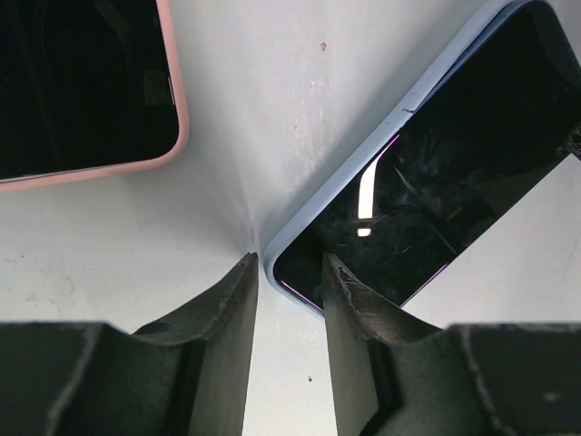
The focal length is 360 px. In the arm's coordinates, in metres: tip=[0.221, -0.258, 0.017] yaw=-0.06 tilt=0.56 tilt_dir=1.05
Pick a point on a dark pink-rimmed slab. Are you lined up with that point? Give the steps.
Dark pink-rimmed slab: pixel (83, 82)
Going straight down, the gripper lands at: (289, 263)
Offset right in the image ≈ -0.062 m
Offset up in the image ≈ 0.072 m
Image right, in the arm's axes = (cos(yaw), sin(yaw)) = (cos(-0.06), sin(-0.06)) = (0.998, -0.060)
Image up, in the arm's axes = (-sin(yaw), cos(yaw)) = (0.060, 0.998)
Move = offset right * image right + offset up * image up = -0.062 * (0.998, -0.060) + 0.072 * (0.060, 0.998) = (-0.058, 0.076) m
New position = tip + move = (0.221, -0.258) + (-0.058, 0.076) = (0.163, -0.182) m
Length of the move = sqrt((-0.058)^2 + 0.076^2) = 0.096 m
Lined up (within 0.02 m)? 0.096 >= 0.02, so no
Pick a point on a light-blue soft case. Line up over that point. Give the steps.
Light-blue soft case: pixel (345, 172)
Going straight down, the gripper lands at: (289, 263)
Offset right in the image ≈ 0.025 m
Offset up in the image ≈ 0.037 m
Image right, in the arm's axes = (cos(yaw), sin(yaw)) = (cos(-0.06), sin(-0.06)) = (0.998, -0.060)
Image up, in the arm's axes = (-sin(yaw), cos(yaw)) = (0.060, 0.998)
Move = offset right * image right + offset up * image up = 0.025 * (0.998, -0.060) + 0.037 * (0.060, 0.998) = (0.027, 0.035) m
New position = tip + move = (0.221, -0.258) + (0.027, 0.035) = (0.248, -0.223) m
Length of the move = sqrt(0.027^2 + 0.035^2) = 0.044 m
Lined up before moving (within 0.02 m)? 0.044 >= 0.02, so no
